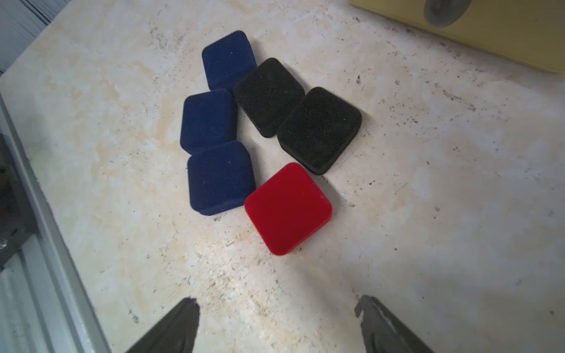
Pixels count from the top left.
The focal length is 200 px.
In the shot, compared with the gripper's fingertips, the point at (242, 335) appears lower.
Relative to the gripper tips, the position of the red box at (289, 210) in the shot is higher.
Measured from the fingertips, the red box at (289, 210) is 65 millimeters away.
